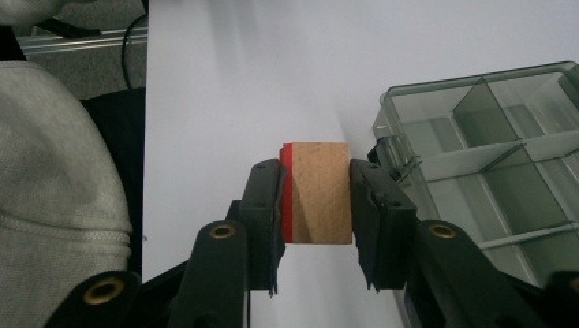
Is the spot at 194,63 in front of the spot at 295,231, as seen from the camera?
no
How far is the sleeve located at 53,178 from me, looking through this camera?
The camera sees the sleeve located at 53,178 at a depth of 21.9 cm.
Looking at this photo, is the spot at 187,66 farther from the camera than the spot at 534,194?
yes
Say how far the spot at 187,66 is from the sleeve located at 53,178.
The distance from the spot at 187,66 to the sleeve located at 53,178 is 13.1 cm.
What is the distance between the camera and the spot at 393,157?
The camera sees the spot at 393,157 at a depth of 16.9 cm.
In three-dimensional space, how far apart are the spot at 393,157 and the spot at 414,181?
The spot at 393,157 and the spot at 414,181 are 1.8 cm apart.
how far is the spot at 534,194 from the spot at 194,63 in real life
From the spot at 194,63 to the spot at 534,194 it is 24.5 cm.
Estimate the distance that separates the spot at 346,167 and the spot at 295,231.
The vector from the spot at 346,167 to the spot at 295,231 has a length of 2.4 cm.
